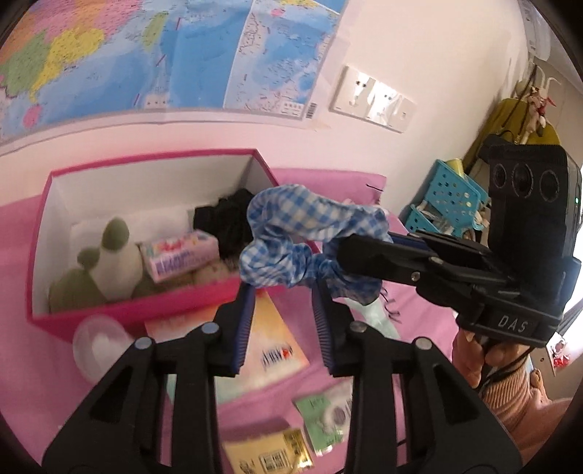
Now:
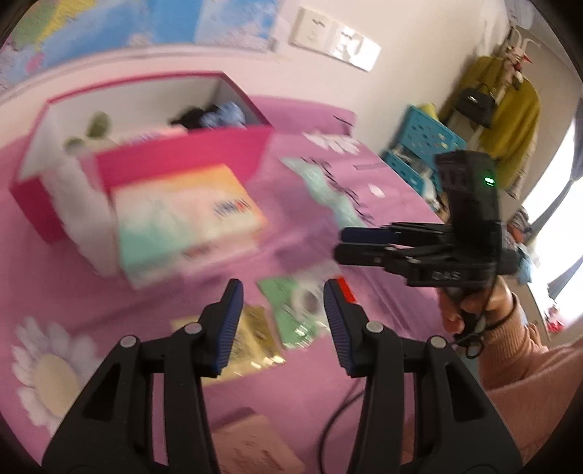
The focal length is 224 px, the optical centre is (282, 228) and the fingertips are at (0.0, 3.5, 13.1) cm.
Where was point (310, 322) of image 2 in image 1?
[337, 432]
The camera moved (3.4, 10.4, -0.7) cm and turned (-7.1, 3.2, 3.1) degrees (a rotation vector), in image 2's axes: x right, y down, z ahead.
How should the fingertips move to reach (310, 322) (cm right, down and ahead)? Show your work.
Same point in image 1: (337, 432)
Lens distortion: too large to triangulate
Depth ≈ 19.1 cm
Right of the camera ≈ 2.5 cm
Down from the camera ≈ 8.6 cm
Offset = (right, down, depth) - fingertips = (2.5, 8.6, 19.1) - (0.0, 3.5, 13.1) = (2.5, 5.1, 6.0) cm
Would the fingertips close on that exact spot? no
